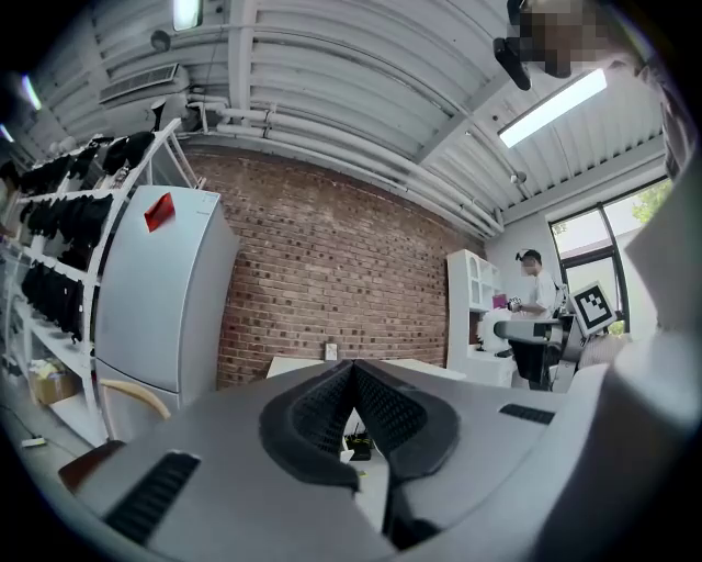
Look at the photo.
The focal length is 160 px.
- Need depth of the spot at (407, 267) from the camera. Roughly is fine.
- It's 66 inches away.
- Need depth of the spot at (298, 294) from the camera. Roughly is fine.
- It's 48 inches away.
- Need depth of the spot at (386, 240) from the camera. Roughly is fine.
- It's 64 inches away.
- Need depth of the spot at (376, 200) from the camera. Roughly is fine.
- It's 66 inches away.
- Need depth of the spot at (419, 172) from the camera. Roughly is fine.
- It's 56 inches away.
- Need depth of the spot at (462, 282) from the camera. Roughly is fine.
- It's 63 inches away.
